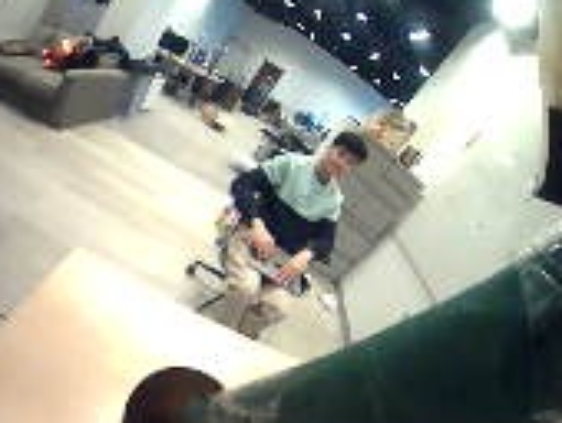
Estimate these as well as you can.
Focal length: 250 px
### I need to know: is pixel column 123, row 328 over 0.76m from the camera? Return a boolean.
false

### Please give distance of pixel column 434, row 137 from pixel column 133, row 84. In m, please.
about 3.55m

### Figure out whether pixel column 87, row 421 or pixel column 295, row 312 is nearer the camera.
pixel column 87, row 421

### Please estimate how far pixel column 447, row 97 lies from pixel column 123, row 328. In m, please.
about 3.73m

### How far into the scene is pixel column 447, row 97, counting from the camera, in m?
about 2.69m

